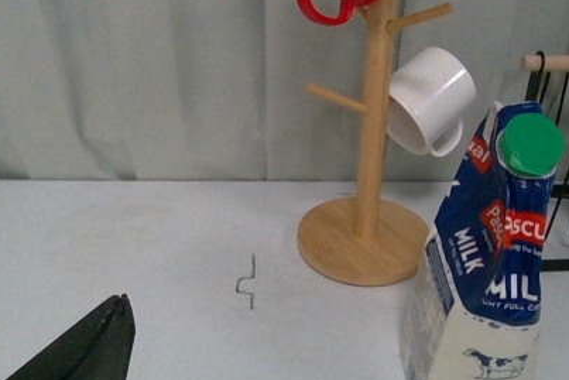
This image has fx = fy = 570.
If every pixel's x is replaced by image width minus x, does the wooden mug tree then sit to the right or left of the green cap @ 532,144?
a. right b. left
a.
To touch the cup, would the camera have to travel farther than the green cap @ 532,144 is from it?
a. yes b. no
a.
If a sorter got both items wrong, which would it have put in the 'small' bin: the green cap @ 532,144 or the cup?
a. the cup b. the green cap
a.
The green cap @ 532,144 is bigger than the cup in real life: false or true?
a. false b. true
a.
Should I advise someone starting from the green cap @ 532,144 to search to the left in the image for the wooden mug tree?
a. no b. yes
b.
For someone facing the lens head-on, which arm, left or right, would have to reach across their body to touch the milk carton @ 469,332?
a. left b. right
b.
